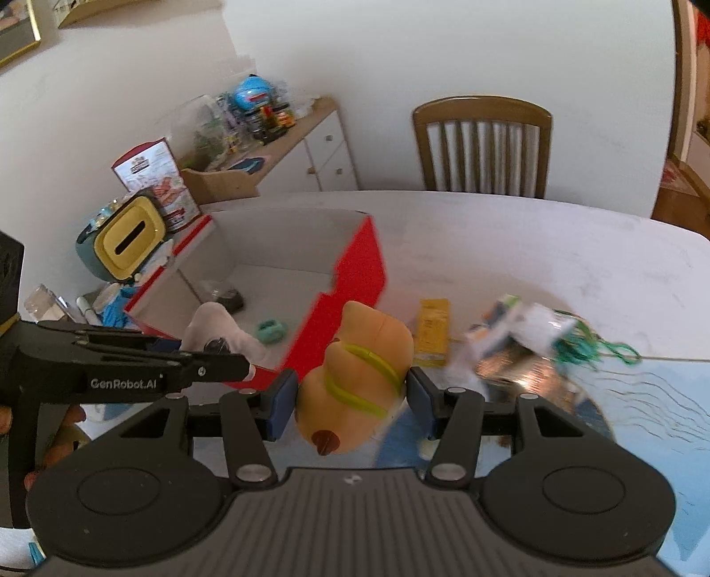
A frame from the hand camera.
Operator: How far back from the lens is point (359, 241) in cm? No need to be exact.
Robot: 35
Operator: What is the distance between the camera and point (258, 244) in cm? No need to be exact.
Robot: 49
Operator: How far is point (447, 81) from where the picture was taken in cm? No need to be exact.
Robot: 90
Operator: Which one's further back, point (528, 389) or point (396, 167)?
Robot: point (396, 167)
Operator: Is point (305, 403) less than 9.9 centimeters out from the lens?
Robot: no
